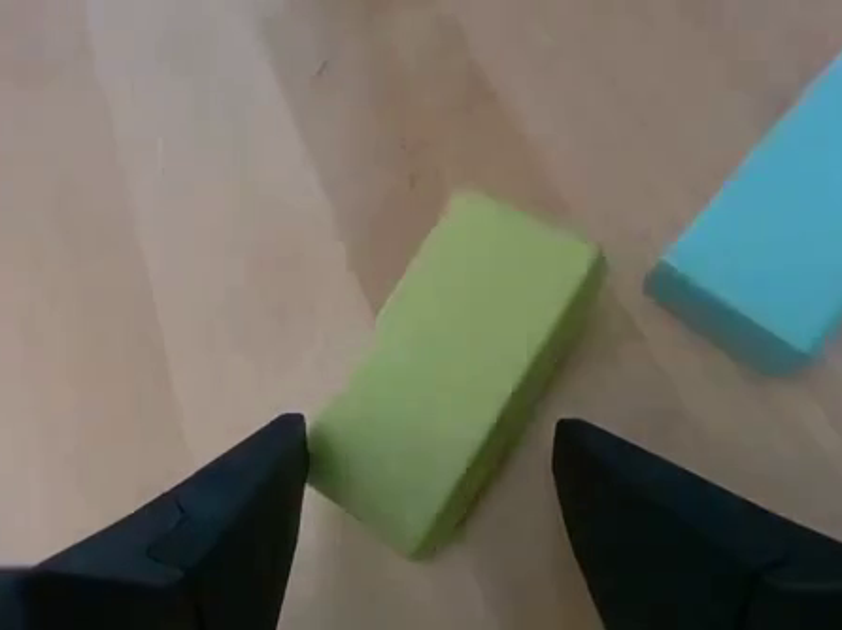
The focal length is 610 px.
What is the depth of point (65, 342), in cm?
13.0
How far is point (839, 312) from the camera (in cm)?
9.3
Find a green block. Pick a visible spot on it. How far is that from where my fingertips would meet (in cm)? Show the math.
Where the fingertips would meet: at (437, 452), depth ≈ 11.0 cm
Green block: at (416, 432), depth ≈ 10.3 cm
Ahead = object depth − fingertip depth = 10.3 − 11.0 = -0.7 cm
Right of the fingertips ≈ -0.4 cm
Down from the fingertips ≈ -0.4 cm
Straight-line distance = √(ahead² + right² + down²) = √((-0.7)² + (-0.4)² + (-0.4)²) = 0.9 cm
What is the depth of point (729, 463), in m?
0.101
